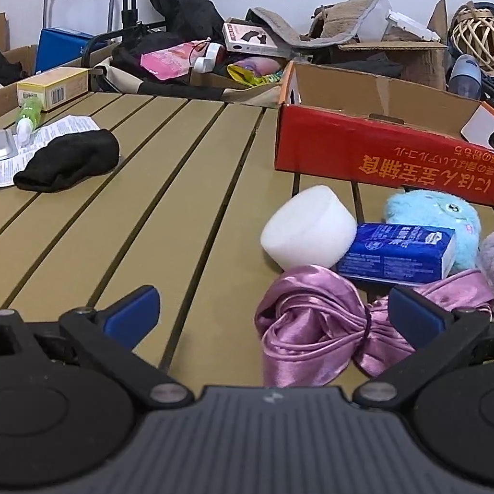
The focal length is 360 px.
1. For a loop over y counting up from 0 in top-left-origin pixel coordinates, which is reached first, the pink satin scrunchie or the light blue plush?
the light blue plush
2. To get the light blue plush sliding toward the pink satin scrunchie, which side of it do I hit, left or right, camera view?
right
3. If the aim is to nudge the white sponge so it ends up nearer the light blue plush, should the gripper contact the white sponge on its left or right side from the camera's perspective?
left
4. Comparing closeness to the camera, which of these claims is accurate: the pink satin scrunchie is nearer or the light blue plush is nearer?
the pink satin scrunchie is nearer
5. If the photo is cropped starting at the upper edge, would the pink satin scrunchie be removed before the white sponge?
no
